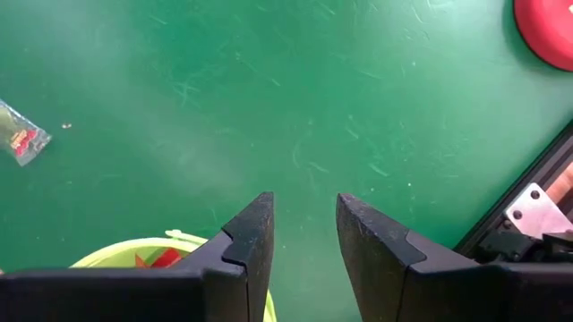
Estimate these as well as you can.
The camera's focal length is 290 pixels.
nearer the camera, the red-marked sweet near (19, 139) or the surface at (482, 221): The red-marked sweet near (19, 139).
the surface at (454, 142) z distance from camera: 32.1 centimeters.
the surface at (306, 192) depth estimate: 30.0 centimeters.
the surface at (342, 210) camera depth: 9.9 centimeters.
